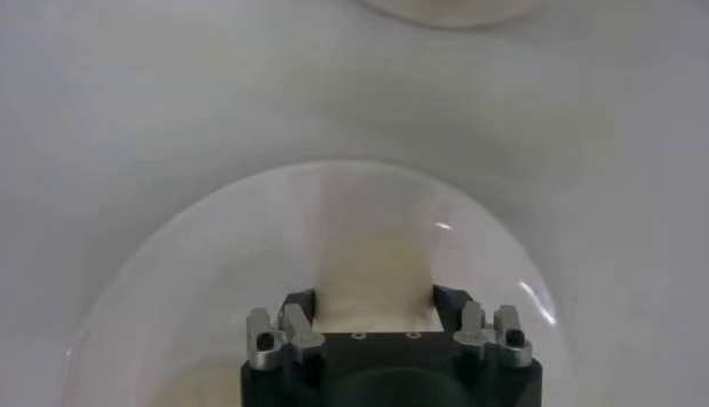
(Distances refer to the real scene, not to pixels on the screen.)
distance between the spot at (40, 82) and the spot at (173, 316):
0.155 m
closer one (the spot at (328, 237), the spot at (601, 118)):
the spot at (328, 237)
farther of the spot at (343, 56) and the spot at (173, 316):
the spot at (343, 56)
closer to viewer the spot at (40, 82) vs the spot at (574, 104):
the spot at (40, 82)
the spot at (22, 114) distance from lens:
0.216 m
